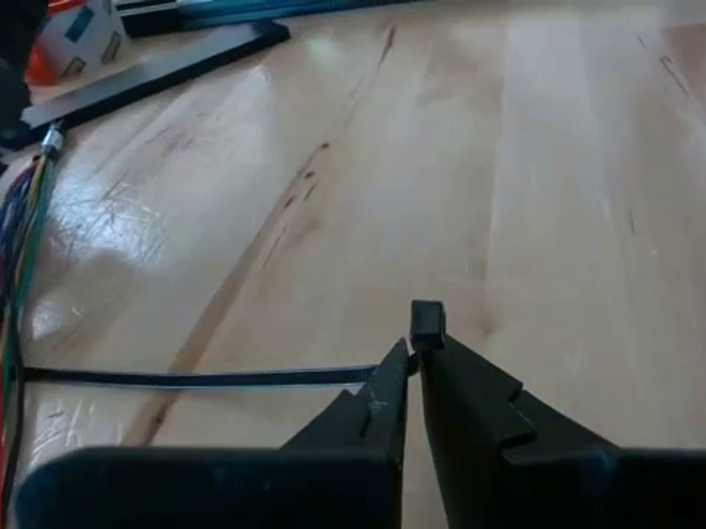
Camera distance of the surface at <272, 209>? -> Approximately 215 millimeters.
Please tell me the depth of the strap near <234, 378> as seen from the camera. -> Roughly 150 millimeters from the viewpoint.
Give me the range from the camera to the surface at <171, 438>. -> It's roughly 138 millimeters from the lens.
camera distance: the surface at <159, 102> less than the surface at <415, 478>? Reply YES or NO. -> NO
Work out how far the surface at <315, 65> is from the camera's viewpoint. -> About 341 millimeters from the camera.
